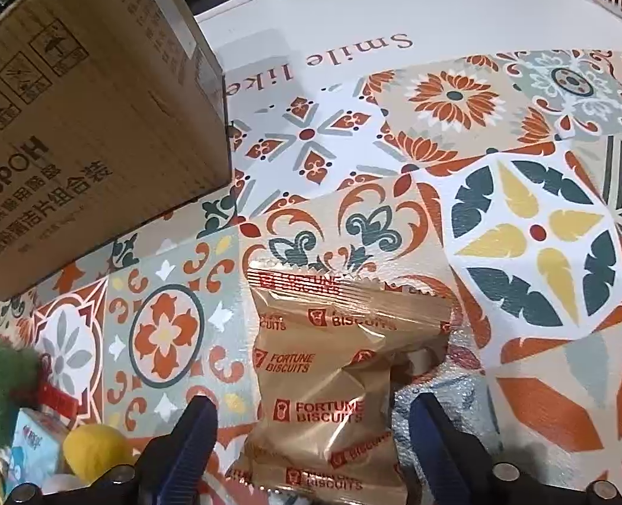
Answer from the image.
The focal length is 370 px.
Input: the depth at pixel 431,34?
Output: 230mm.
Input: Is the gap between the camera and pixel 504,330 smaller than 90mm? True or false?
Output: False.
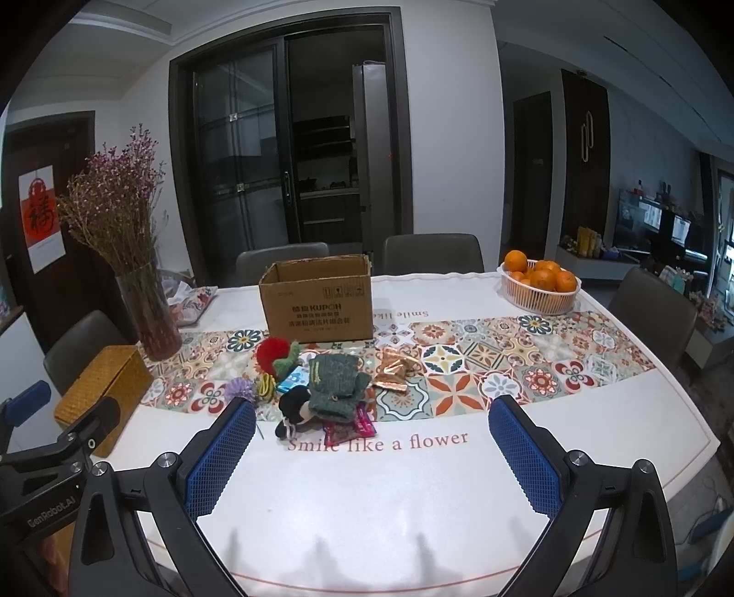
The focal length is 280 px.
Input: the depth at pixel 554,393?
Output: 429mm.
Input: Is the gap between the camera and pixel 572,171 smaller than 4300mm? True or false?
Output: True.
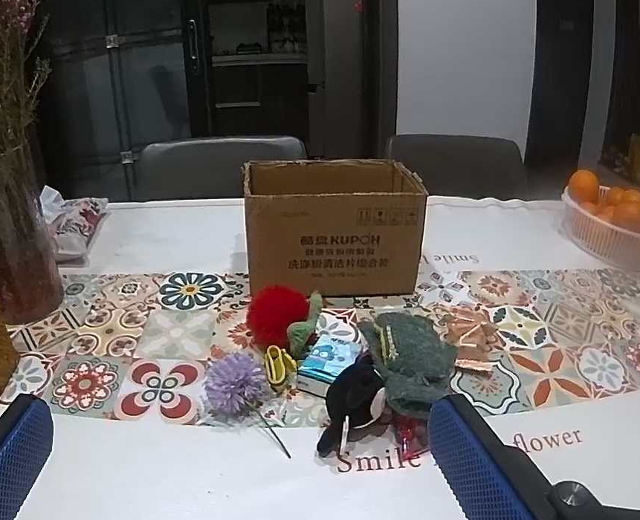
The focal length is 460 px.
Input: the depth at pixel 90,69?
Output: 1566mm.
Input: Is the gap between the camera and pixel 97,482 smaller than 200mm? True or false?
Output: False.
